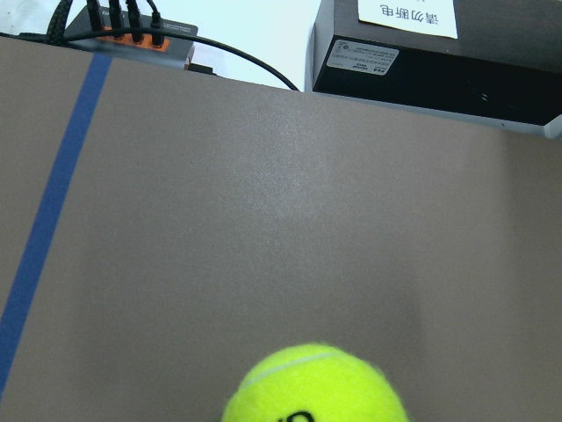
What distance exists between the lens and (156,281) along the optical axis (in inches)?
7.25

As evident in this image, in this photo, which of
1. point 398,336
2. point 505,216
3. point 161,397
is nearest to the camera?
point 161,397

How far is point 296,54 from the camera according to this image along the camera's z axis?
0.370m

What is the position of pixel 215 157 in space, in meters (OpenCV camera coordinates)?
(-0.033, -0.027, 0.207)

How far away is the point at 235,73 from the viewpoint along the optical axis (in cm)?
35.2

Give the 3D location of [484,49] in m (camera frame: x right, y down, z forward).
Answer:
(0.158, -0.124, 0.314)

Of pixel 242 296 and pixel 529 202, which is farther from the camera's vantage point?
pixel 529 202

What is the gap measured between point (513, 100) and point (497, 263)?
0.208 m

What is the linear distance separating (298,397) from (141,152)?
137 millimetres

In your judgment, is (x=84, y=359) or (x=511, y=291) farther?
(x=511, y=291)

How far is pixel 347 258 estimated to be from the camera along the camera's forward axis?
0.200 m

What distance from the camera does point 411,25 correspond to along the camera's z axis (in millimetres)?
310

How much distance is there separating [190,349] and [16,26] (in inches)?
12.81

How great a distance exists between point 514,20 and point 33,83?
1.142 feet

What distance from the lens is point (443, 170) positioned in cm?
22.2

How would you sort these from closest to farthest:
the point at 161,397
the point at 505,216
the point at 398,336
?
the point at 161,397 < the point at 398,336 < the point at 505,216

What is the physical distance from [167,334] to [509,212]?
0.614 ft

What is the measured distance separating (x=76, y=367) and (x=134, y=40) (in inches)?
9.42

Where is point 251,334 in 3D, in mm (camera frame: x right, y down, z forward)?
(-13, 56, 183)

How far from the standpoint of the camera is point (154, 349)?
6.90 inches

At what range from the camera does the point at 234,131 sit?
0.699ft

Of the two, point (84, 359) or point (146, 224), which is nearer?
point (84, 359)

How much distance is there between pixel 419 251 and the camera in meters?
0.207
